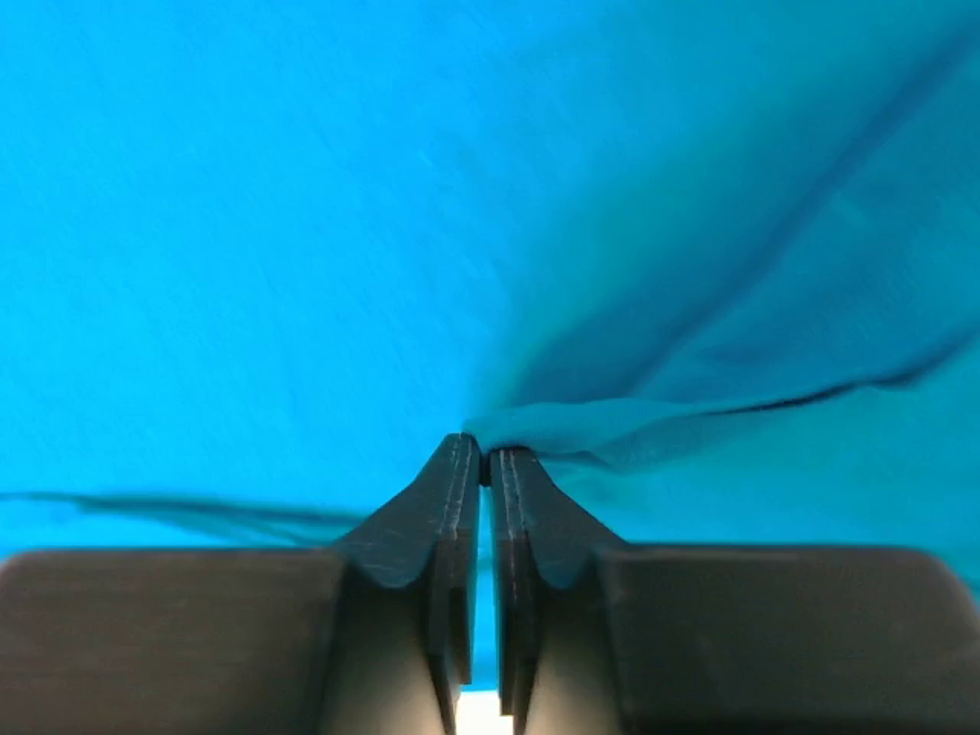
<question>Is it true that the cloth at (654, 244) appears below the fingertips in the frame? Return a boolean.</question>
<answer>False.</answer>
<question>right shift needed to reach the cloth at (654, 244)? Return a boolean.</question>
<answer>true</answer>
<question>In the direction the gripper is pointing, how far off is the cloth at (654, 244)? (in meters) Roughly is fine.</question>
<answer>The cloth at (654, 244): 0.04 m.</answer>
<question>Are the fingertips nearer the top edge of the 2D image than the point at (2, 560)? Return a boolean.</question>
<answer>True.</answer>
